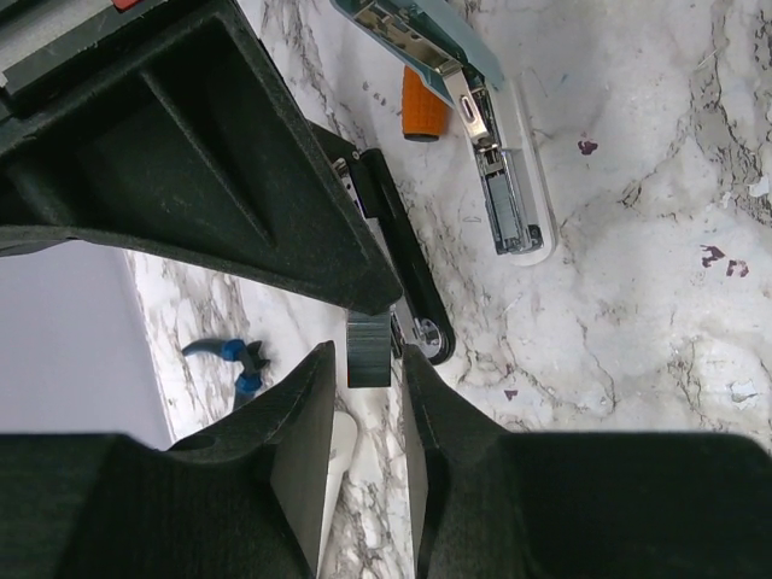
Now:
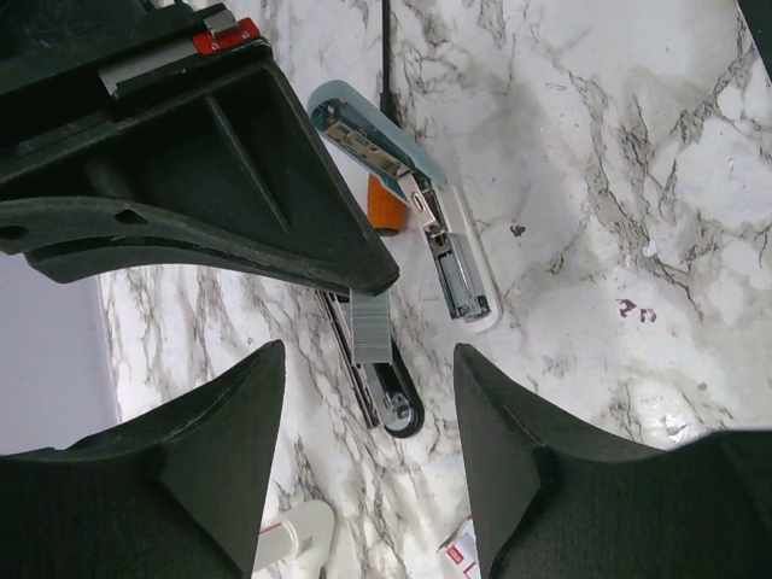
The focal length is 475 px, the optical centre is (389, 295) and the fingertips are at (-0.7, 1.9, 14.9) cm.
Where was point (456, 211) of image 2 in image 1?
[512, 118]
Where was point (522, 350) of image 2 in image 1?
[574, 290]
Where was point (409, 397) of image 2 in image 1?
[440, 325]
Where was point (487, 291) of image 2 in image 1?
[541, 219]
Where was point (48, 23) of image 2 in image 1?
out of view
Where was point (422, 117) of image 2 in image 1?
out of view
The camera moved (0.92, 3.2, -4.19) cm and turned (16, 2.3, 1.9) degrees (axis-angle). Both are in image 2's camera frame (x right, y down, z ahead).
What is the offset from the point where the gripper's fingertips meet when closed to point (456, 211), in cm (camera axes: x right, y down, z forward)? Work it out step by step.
Match in image 1: (512, 118)
Lens distortion: small
With the camera's turn undone = (512, 118) rotated by (-16, -2.3, -1.9) degrees = (482, 256)
Shift in y = 256 - 211 = 45 px
Pixels from centre = 256 - 295 = -39 px
Depth = (focal length * move down - pixels from centre * move ahead) / shift = (475 * 3.2 - (-39) * (-4.19)) / 45 = (1520 - 163.41) / 45 = 1356.59 / 45 = 30.1 cm
Right of the camera = (x - centre x) * depth / focal length = (456 - 389) * 30.1 / 475 = 4.2 cm
Down from the camera = (y - centre y) * depth / focal length = (211 - 295) * 30.1 / 475 = -5.3 cm
Offset = (right, down, depth) - fingertips = (4.2, -5.3, 30.1) - (-0.7, 1.9, 14.9) = (4.9, -7.2, 15.2) cm
Between the fingers? no
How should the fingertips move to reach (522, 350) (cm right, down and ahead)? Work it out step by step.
Match in image 1: (574, 290)
Lens distortion: small
With the camera's turn undone = (574, 290) rotated by (-16, -2.3, -1.9) degrees = (560, 419)
Shift in y = 419 - 350 = 69 px
Pixels from centre = 419 - 295 = 124 px
Depth = (focal length * move down - pixels from centre * move ahead) / shift = (475 * 3.2 - 124 * (-4.19)) / 69 = (1520 - (-519.56)) / 69 = 2039.56 / 69 = 29.6 cm
Right of the camera = (x - centre x) * depth / focal length = (522 - 389) * 29.6 / 475 = 8.3 cm
Down from the camera = (y - centre y) * depth / focal length = (350 - 295) * 29.6 / 475 = 3.4 cm
Offset = (right, down, depth) - fingertips = (8.3, 3.4, 29.6) - (-0.7, 1.9, 14.9) = (9.0, 1.5, 14.7) cm
Between the fingers? no
